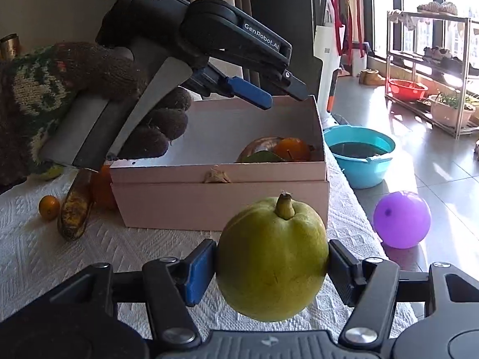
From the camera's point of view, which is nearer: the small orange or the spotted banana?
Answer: spotted banana
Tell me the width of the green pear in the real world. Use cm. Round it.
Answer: 4
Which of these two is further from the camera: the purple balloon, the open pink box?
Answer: purple balloon
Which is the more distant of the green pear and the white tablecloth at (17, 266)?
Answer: white tablecloth
